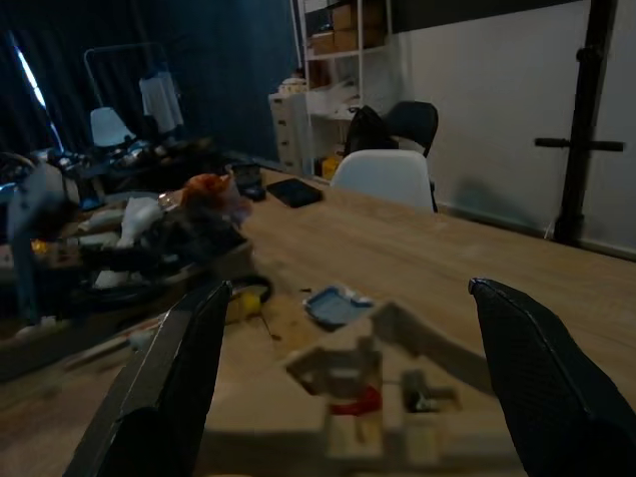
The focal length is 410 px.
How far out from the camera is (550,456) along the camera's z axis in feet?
0.240

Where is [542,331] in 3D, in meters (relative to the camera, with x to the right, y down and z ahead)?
(0.044, 0.018, 0.079)

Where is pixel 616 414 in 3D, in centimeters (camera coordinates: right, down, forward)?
(4.6, 2.7, 6.3)

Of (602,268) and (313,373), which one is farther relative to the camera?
(602,268)

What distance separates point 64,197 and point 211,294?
35.2cm

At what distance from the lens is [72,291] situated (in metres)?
0.448

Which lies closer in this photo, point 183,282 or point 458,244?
point 183,282

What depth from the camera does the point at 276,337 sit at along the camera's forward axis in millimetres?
448

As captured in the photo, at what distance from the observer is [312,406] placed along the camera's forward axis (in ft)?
0.917

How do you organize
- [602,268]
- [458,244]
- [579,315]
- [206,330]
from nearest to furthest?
[206,330]
[579,315]
[602,268]
[458,244]

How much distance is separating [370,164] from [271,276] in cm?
48.3

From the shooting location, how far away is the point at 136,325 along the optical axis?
1.623ft

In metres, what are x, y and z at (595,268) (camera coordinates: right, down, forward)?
(0.342, 0.036, 0.496)

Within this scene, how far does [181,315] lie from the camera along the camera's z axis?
0.083 meters

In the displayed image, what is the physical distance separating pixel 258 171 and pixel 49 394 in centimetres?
69.2

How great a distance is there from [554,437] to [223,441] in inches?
9.88

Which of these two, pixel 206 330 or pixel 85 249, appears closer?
pixel 206 330

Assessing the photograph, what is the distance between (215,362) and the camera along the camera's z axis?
92 mm

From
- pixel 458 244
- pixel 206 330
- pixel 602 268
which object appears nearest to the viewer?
pixel 206 330

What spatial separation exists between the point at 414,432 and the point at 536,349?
220 millimetres

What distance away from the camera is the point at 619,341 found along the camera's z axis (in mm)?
374

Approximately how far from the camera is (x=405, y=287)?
0.512 metres

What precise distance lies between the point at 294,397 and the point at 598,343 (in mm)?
291
